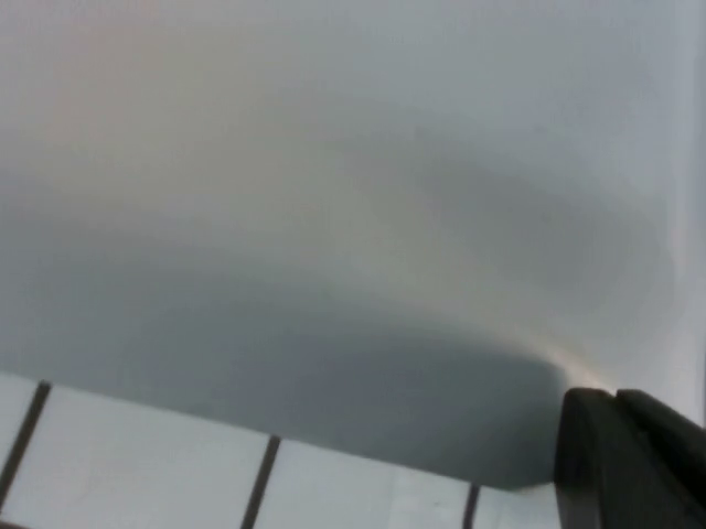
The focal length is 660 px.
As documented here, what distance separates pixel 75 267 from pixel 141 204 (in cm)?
2.0

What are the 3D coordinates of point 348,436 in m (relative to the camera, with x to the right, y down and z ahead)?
(0.000, 0.036, 0.149)

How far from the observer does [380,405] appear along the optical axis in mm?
154

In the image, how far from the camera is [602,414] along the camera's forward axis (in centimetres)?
10.0

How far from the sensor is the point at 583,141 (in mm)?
180

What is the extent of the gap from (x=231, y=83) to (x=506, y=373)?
0.097 m

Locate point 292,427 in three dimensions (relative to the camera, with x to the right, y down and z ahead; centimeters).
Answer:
(-1.2, 3.4, 14.9)

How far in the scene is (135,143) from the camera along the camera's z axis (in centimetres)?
15.2

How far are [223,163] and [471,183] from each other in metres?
0.063

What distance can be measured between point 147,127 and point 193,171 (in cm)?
1.4

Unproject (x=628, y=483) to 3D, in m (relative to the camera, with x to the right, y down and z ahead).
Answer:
(0.034, 0.026, 0.082)

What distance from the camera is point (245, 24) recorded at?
0.521 ft

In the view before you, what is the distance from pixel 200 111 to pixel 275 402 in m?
0.069

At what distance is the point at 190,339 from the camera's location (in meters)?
0.150

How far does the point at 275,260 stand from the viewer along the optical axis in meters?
0.157

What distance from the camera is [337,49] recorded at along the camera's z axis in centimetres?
16.5

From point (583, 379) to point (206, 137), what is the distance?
11.0cm

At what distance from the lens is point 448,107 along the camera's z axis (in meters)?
0.172
